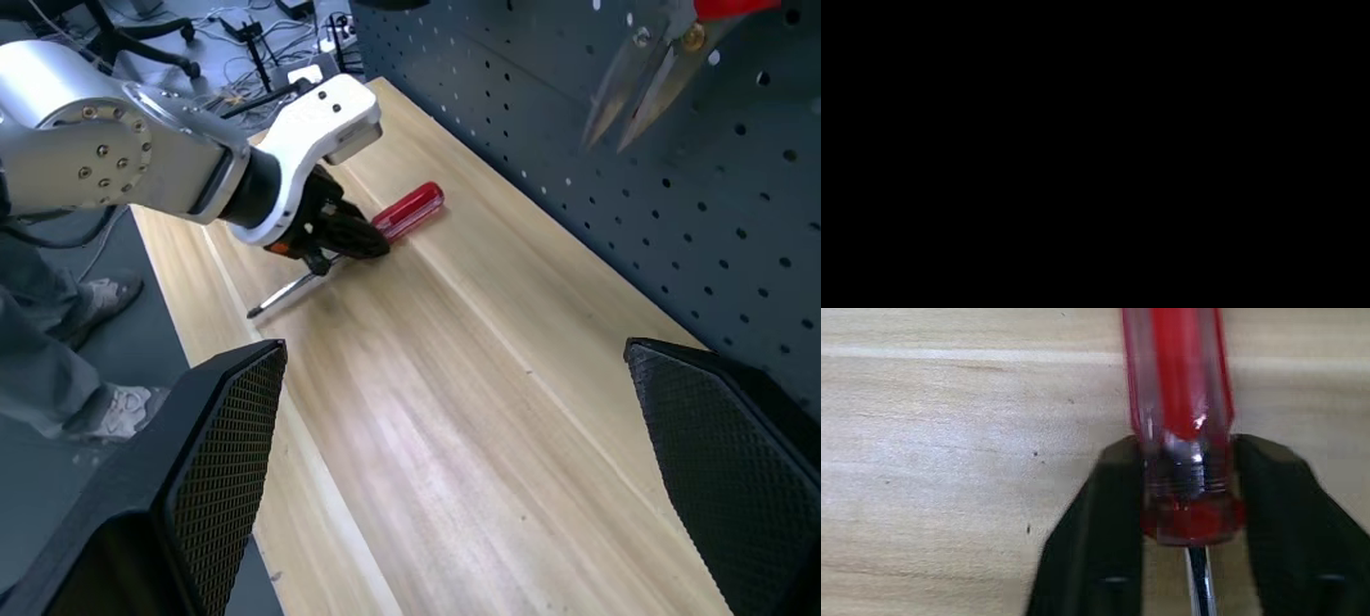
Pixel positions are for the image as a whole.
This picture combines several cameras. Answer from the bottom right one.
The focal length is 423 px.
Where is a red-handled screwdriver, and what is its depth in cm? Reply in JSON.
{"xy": [1172, 343], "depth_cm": 9.2}
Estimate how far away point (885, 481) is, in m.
0.109
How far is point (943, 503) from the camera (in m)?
0.108
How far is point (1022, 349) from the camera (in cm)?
11.4
